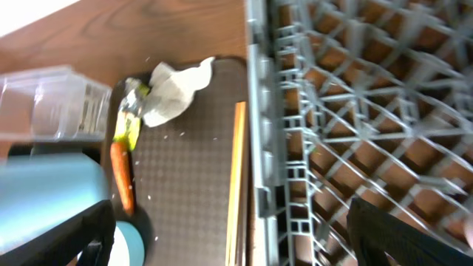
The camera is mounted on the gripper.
How far ahead, along the approach direction, is the carrot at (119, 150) from the gripper fingers?
30.9 cm
Can you see if the carrot is left of the fingertips? Reply YES or NO.
YES
